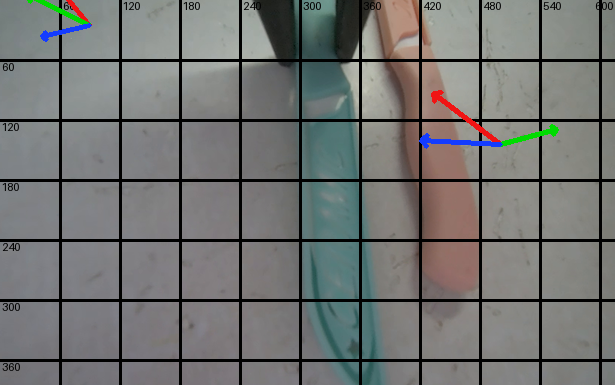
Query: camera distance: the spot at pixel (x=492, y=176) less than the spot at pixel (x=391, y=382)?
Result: Nope.
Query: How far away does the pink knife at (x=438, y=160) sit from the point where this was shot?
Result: 8.5 centimetres.
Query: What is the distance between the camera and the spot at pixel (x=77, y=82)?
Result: 8.7 centimetres.
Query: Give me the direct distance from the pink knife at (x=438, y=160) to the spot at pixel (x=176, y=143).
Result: 8.8 centimetres.
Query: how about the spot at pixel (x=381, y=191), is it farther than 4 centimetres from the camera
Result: Yep.
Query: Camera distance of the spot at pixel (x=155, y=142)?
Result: 8.3 centimetres.
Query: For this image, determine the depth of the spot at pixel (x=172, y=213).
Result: 7.6 centimetres.
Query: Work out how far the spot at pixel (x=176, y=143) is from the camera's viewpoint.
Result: 8.4 centimetres.
